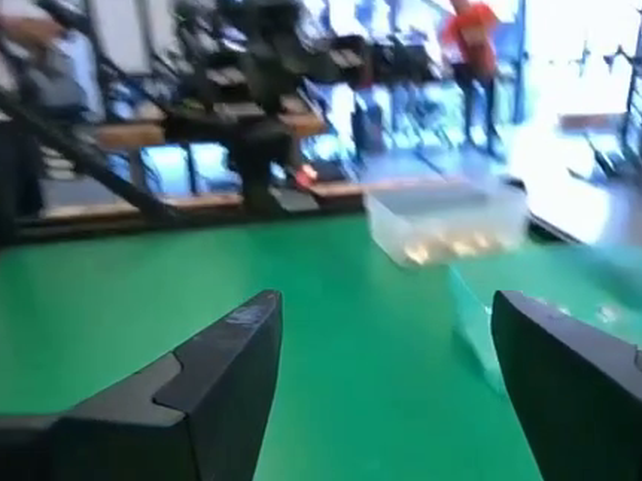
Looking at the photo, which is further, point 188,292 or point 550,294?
point 188,292

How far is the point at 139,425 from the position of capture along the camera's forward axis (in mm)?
53

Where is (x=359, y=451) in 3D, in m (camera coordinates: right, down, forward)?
(0.026, 0.138, 0.318)

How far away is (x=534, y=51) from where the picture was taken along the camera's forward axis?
3668mm

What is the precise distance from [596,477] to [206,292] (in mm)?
506

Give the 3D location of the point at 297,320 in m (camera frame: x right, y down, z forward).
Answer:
(-0.022, 0.078, 0.479)

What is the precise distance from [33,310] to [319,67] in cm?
40.0

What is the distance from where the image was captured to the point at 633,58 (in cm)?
343.7

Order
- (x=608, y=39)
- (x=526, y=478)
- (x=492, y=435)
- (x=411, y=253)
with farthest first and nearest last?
(x=608, y=39), (x=411, y=253), (x=492, y=435), (x=526, y=478)

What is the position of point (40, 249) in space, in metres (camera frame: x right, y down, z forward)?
(-0.393, 0.012, 0.709)

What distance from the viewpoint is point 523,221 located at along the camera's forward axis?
56.6 centimetres

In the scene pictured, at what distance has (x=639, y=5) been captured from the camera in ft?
11.00

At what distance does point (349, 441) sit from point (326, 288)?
0.23 metres

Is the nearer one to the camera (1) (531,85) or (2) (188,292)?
(2) (188,292)

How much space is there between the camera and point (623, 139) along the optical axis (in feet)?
11.56

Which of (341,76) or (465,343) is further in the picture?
(341,76)

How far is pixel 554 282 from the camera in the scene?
1.438ft

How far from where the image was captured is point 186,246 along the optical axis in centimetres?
68.7

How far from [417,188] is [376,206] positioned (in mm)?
80

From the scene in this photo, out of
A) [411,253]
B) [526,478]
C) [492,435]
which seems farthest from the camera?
[411,253]

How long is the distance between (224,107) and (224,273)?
19.3 cm

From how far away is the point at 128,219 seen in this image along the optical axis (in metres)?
0.75

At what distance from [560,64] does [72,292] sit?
403.4 centimetres
